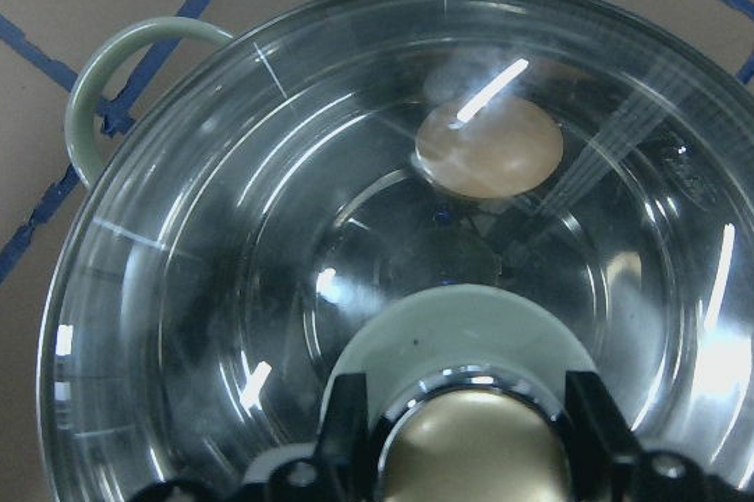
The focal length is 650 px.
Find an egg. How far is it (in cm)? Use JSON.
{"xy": [487, 145], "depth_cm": 26.3}
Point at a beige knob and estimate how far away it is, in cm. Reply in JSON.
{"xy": [470, 455], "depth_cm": 13.3}
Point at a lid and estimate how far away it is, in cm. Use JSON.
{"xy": [219, 261], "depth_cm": 23.7}
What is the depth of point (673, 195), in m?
0.247
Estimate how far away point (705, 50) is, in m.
0.327
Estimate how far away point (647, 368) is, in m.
0.279
